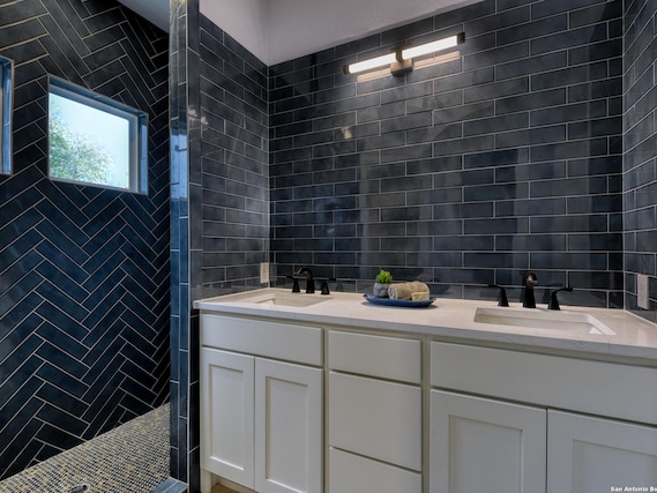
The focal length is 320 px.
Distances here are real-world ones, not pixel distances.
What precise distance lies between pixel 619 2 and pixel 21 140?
300cm

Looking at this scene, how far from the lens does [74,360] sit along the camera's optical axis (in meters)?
2.03

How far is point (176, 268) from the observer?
166cm

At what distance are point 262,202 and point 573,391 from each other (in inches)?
73.2

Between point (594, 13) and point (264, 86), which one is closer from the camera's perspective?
point (594, 13)

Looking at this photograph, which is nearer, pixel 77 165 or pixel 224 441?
pixel 224 441

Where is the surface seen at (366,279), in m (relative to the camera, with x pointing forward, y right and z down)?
(1.93, 0.23, 0.20)

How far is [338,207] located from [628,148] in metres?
1.39

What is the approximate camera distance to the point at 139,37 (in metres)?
2.37

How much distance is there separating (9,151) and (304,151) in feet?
5.14

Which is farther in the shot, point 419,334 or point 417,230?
point 417,230

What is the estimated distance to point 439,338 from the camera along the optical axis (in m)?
1.14

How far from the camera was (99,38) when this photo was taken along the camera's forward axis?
2.15 metres

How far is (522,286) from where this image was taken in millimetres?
1526

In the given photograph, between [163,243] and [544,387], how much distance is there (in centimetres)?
258

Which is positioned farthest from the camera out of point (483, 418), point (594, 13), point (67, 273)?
point (67, 273)

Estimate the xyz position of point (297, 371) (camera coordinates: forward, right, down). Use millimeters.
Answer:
(1386, -132, 538)

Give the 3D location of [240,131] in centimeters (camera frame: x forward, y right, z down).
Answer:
(199, -54, -71)

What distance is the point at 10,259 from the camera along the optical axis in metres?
1.77

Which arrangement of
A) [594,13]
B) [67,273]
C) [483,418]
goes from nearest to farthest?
[483,418]
[594,13]
[67,273]

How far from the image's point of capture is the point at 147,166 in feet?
8.01

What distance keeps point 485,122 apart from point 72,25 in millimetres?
2513

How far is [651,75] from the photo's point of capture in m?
1.10
